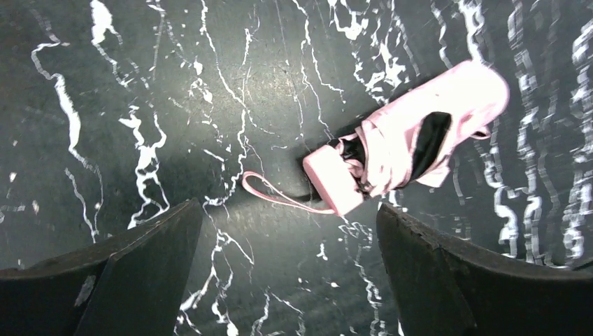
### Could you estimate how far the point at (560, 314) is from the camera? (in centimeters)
approx. 5.1cm

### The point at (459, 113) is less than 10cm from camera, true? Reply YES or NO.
NO

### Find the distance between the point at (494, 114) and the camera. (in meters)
approx. 0.248m

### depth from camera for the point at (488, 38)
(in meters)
approx. 0.301m

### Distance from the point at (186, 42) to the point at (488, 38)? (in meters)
approx. 0.290m

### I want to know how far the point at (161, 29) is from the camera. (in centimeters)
approx. 21.5cm

